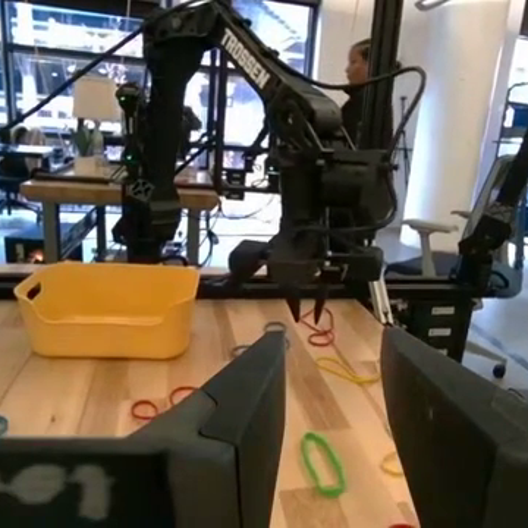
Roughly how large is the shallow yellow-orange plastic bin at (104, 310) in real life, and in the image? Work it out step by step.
Real size ≈ 19.1 cm
Edges: (19, 309), (192, 312)
Apparent size = √((192 - 19)² + (312 - 309)²) = 173 px
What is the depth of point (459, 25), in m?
3.649
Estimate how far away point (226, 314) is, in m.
0.730
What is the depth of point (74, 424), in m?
0.439
